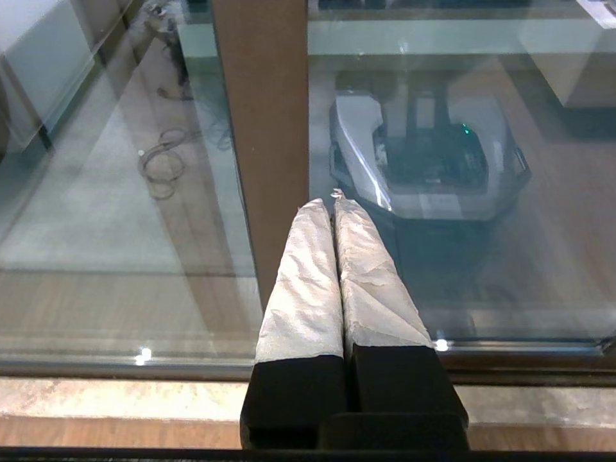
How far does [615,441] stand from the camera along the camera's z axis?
104.5cm

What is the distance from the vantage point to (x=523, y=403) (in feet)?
3.661

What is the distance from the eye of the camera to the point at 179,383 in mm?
1093

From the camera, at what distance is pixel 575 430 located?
107.0 cm

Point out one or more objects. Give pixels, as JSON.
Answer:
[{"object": "glass balcony door", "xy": [555, 192]}, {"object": "wide brown post", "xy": [260, 128]}, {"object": "metal track", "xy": [74, 367]}, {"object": "pale stone sill", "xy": [74, 398]}]
